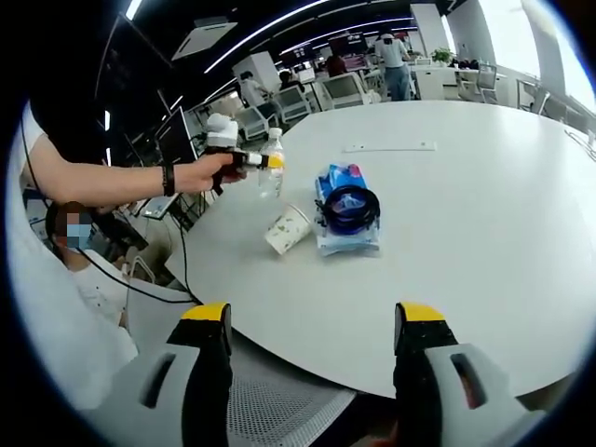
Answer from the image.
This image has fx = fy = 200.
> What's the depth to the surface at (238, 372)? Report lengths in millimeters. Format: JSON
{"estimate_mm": 225}
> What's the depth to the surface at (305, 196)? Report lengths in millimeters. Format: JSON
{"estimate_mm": 495}
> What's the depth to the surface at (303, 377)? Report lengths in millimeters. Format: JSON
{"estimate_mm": 204}
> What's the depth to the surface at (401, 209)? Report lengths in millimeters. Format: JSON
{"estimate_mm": 349}
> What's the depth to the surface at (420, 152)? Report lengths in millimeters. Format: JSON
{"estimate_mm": 458}
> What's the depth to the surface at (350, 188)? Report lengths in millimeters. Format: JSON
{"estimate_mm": 383}
